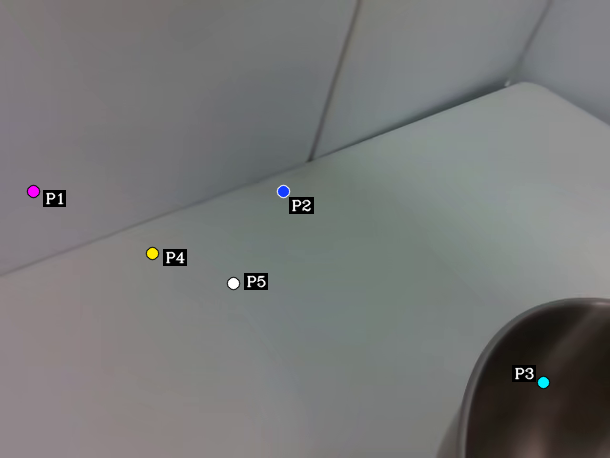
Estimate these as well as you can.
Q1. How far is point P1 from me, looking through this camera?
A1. 30.1cm

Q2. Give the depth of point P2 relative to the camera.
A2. 43.4cm

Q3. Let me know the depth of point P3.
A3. 29.6cm

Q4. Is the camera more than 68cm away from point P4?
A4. no

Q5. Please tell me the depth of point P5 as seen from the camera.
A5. 35.6cm

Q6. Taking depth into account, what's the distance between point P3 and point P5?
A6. 18.0cm

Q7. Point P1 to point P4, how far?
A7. 8.1cm

